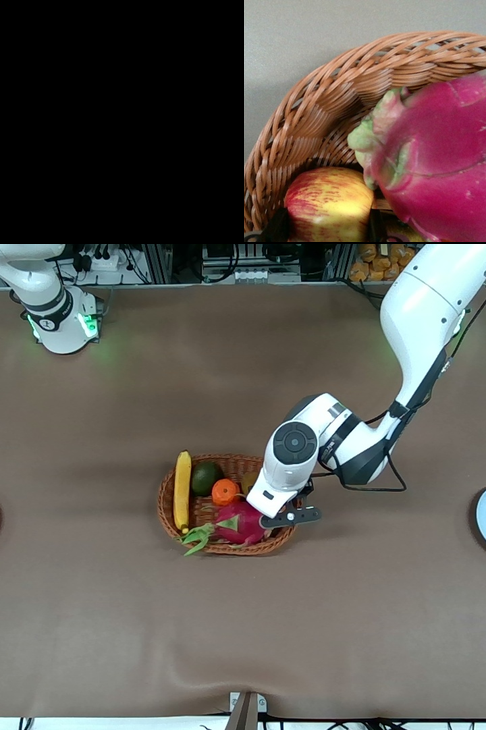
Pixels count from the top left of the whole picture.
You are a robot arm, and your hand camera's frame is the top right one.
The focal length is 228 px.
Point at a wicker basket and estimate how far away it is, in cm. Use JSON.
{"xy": [305, 117], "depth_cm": 13.6}
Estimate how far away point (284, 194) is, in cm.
16.3
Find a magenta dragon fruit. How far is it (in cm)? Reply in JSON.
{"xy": [458, 158], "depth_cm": 10.0}
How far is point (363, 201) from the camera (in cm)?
13.3
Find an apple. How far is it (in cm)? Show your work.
Pixel: (329, 214)
Opposite edges: (288, 216), (367, 222)
Apparent span = √((367 - 288)² + (222 - 216)²) = 79 px
Real span ≈ 4.6 cm
Distance = focal length × real span / apparent span = 228 × 4.6 / 79 = 13.3 cm
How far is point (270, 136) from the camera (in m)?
0.133
